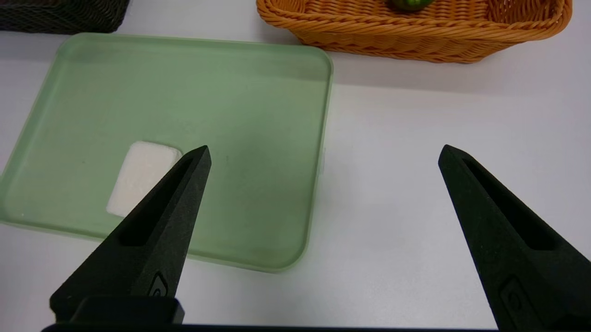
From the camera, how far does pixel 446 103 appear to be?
347mm

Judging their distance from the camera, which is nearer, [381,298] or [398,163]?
[381,298]

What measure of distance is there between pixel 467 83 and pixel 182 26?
383 millimetres

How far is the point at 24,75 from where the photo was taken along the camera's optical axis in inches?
16.51

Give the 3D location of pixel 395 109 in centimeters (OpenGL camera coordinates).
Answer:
(11.5, 6.8, -35.1)

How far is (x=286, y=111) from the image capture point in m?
0.362

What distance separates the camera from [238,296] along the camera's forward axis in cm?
30.6

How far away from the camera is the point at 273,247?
31.6cm

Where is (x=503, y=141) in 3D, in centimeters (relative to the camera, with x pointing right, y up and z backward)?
(22.6, 2.9, -32.8)

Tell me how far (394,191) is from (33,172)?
437 mm

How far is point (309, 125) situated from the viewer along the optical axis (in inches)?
13.92

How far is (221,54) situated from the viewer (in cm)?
39.7

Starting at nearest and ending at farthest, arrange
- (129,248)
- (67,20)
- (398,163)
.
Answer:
(129,248) → (398,163) → (67,20)

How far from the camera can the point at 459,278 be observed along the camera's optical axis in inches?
11.46

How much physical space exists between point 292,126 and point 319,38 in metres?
0.110

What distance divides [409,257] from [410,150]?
0.116 m

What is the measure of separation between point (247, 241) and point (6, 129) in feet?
1.201

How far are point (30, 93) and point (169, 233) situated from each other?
48.3cm

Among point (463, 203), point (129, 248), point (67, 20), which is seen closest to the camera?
point (129, 248)

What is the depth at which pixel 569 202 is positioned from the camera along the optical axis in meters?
0.302

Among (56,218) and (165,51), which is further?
(165,51)

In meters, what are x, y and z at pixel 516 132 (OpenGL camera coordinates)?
(0.242, 0.040, -0.329)

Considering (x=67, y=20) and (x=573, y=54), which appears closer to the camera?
(x=573, y=54)
